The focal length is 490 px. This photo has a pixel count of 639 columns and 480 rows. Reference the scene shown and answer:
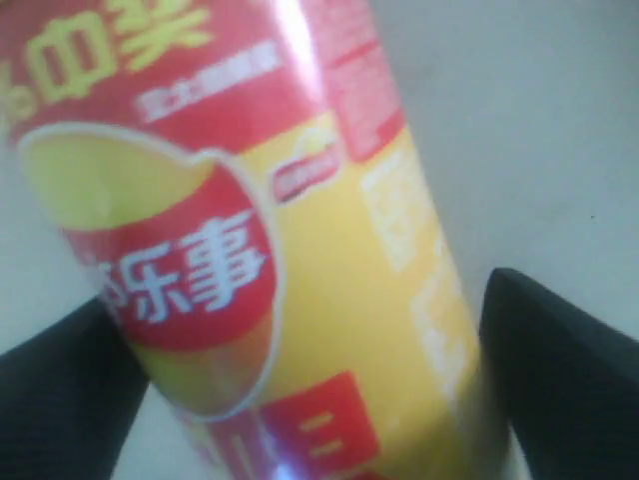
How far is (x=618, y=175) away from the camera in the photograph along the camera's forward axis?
145 mm

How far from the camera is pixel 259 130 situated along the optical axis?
0.07 m

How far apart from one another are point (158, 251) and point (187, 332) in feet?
0.04

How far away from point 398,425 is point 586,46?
11.6 cm

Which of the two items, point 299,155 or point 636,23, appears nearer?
point 299,155

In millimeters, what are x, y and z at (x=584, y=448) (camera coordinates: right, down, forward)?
(38, 33, 70)

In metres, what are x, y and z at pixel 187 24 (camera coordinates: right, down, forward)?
(-0.017, -0.025, 0.064)

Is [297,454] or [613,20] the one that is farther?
[613,20]

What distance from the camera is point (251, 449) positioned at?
8.3cm

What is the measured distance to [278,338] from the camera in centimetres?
7.3

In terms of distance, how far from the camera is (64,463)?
0.235 feet

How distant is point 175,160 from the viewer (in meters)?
0.07

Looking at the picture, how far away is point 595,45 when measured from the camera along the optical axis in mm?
137

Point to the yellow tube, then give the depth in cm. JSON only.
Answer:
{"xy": [338, 280], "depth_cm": 7.2}

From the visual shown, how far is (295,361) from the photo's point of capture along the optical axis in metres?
0.07

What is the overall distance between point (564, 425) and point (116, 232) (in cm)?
7.3

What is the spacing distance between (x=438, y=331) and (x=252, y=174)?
0.04 meters
